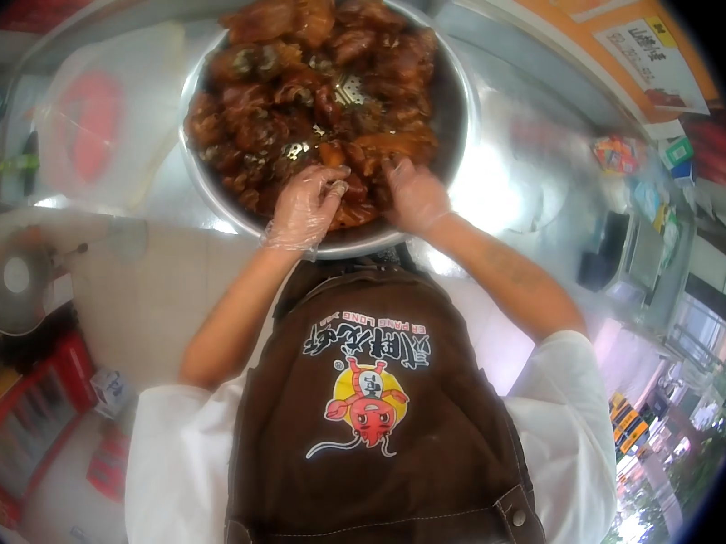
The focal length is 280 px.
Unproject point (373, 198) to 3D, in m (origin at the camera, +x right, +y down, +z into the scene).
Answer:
(0.023, -0.149, 0.551)

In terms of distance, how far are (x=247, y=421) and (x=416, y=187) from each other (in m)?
0.39

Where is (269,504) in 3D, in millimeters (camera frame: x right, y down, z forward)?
(-59, 160, 133)

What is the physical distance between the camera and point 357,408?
224mm

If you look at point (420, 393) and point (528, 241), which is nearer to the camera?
point (420, 393)

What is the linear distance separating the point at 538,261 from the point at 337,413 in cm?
73.5

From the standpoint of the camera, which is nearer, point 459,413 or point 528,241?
point 459,413

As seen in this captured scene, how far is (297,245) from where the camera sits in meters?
0.37

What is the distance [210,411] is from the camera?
19.8 centimetres

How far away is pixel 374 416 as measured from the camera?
222 mm

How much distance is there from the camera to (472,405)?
222 millimetres

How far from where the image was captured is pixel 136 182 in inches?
21.72

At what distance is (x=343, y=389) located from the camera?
0.23 m

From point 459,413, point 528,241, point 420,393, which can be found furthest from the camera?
point 528,241

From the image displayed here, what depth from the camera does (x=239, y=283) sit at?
13.86 inches

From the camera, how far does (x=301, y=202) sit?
0.36 m

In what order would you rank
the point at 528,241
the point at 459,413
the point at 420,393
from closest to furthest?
the point at 459,413 < the point at 420,393 < the point at 528,241

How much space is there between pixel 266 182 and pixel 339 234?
0.19 meters

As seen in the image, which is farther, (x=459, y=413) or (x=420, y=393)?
(x=420, y=393)

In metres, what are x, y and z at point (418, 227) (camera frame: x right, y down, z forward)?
(0.085, -0.068, 0.414)

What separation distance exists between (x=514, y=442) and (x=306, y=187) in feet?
1.25

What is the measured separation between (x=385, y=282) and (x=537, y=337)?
9.19 inches

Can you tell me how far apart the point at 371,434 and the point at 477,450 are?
91 mm
